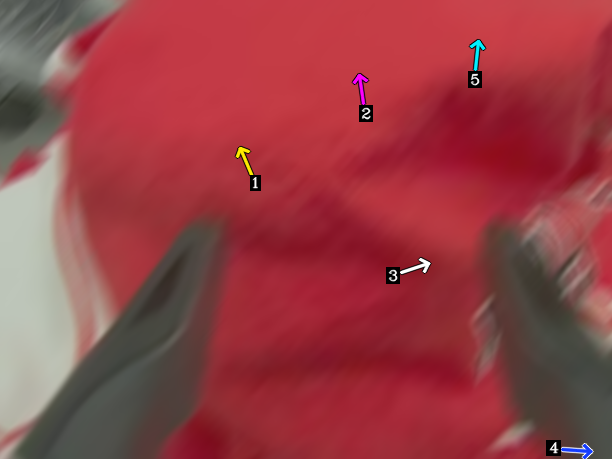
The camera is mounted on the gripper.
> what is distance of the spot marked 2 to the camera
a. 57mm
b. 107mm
b
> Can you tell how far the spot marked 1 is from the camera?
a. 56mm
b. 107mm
b
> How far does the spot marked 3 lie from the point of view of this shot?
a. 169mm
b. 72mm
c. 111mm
c
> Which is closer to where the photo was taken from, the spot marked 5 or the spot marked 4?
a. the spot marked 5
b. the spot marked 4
b
